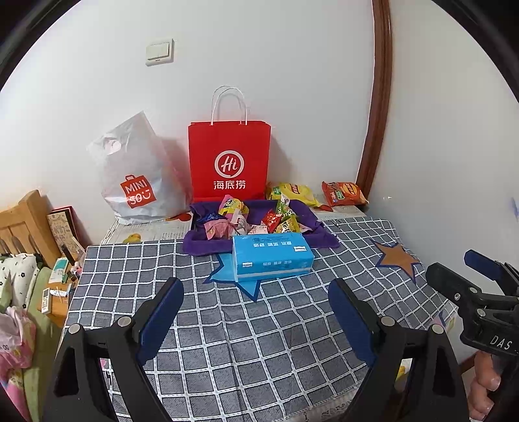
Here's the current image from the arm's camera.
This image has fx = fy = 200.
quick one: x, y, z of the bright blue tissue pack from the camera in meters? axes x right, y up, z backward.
0.009, -0.059, -0.367

